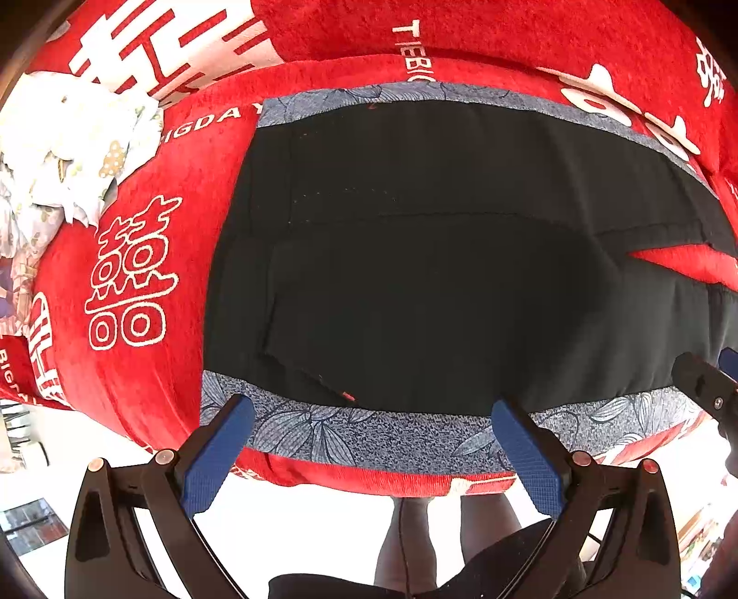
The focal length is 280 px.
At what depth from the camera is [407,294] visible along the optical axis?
0.633 feet

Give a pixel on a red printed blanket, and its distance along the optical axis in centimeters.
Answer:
[139,231], 23.7 centimeters

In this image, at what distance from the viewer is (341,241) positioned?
20.8 cm

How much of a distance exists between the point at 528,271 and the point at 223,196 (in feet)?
0.920

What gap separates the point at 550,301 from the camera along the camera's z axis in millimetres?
170

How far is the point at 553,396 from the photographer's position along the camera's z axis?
165mm

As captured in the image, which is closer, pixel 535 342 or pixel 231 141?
pixel 535 342

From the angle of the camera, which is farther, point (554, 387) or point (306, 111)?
point (306, 111)

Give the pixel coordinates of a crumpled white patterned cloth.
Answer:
(69, 152)

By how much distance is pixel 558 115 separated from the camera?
19.2cm

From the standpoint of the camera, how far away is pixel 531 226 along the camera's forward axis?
17.9 centimetres

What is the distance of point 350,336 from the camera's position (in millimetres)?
198

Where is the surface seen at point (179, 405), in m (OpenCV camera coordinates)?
(-0.192, 0.092, 0.231)

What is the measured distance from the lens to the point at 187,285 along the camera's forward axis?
23.0 cm

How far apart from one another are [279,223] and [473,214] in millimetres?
156

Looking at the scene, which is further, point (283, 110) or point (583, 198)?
point (283, 110)

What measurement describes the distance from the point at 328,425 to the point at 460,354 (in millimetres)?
109

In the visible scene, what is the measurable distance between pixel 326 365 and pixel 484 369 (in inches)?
4.37

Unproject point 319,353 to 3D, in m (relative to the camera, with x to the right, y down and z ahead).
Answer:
(-0.035, 0.028, 0.202)
